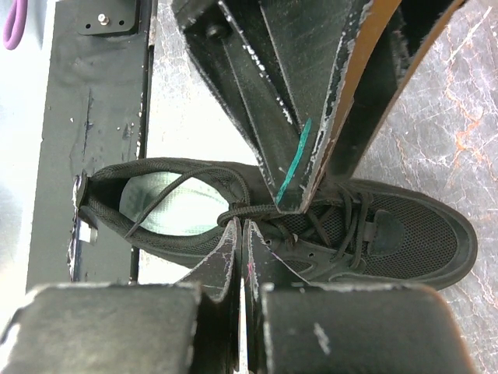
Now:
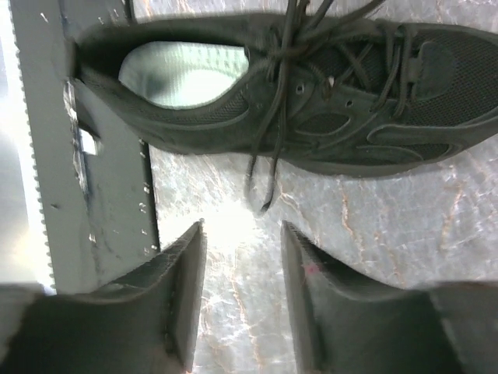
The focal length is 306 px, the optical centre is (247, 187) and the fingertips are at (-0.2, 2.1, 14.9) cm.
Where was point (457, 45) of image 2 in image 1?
[408, 213]
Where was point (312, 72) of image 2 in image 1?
[279, 229]
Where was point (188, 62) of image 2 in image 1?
[183, 187]
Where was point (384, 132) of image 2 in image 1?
[344, 277]
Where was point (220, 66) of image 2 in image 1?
[210, 193]
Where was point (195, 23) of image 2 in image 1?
[190, 169]
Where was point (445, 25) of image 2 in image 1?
[401, 189]
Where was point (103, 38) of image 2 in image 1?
[112, 176]
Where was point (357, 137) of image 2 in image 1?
[320, 279]
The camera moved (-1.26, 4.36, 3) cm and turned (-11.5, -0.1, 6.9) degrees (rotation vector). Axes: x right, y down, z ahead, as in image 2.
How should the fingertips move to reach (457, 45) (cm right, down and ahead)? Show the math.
In image 1: (408, 213)
Lens distortion: small
Corrected for the turn = (408, 213) rotated by (11.5, 0.1, -6.9) degrees = (408, 132)
Shift in y = 132 − 45 = 87 px
Pixels from centre = 132 − 187 = -55 px
Depth = (focal length × move down − pixels from centre × move ahead) ÷ shift = (306 × 4.36 − (-55) × 3) ÷ 87 = (1334.16 − (-165)) ÷ 87 = 1499.16 ÷ 87 = 17.2 cm
Right of the camera ≈ 12.0 cm
Down from the camera ≈ -8.1 cm
From the fingertips = (right, down, depth) − fingertips = (12.0, -8.1, 17.2) − (-0.2, 2.1, 14.9) = (12.2, -10.2, 2.3) cm
Between the fingers? no
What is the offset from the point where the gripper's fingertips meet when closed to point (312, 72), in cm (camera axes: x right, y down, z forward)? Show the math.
In image 1: (279, 229)
Lens distortion: small
Corrected for the turn = (279, 229) rotated by (11.5, 0.1, -6.9) degrees = (280, 163)
Shift in y = 163 − 72 = 91 px
Pixels from centre = 163 − 187 = -24 px
Depth = (focal length × move down − pixels from centre × move ahead) ÷ shift = (306 × 4.36 − (-24) × 3) ÷ 91 = (1334.16 − (-72)) ÷ 91 = 1406.16 ÷ 91 = 15.5 cm
Right of the camera = (x − centre x) × depth ÷ focal length = (312 − 247) × 15.5 ÷ 306 = 3.3 cm
Down from the camera = (y − centre y) × depth ÷ focal length = (72 − 187) × 15.5 ÷ 306 = -5.8 cm
From the fingertips = (right, down, depth) − fingertips = (3.3, -5.8, 15.5) − (-0.2, 2.1, 14.9) = (3.5, -7.9, 0.6) cm
Between the fingers? no
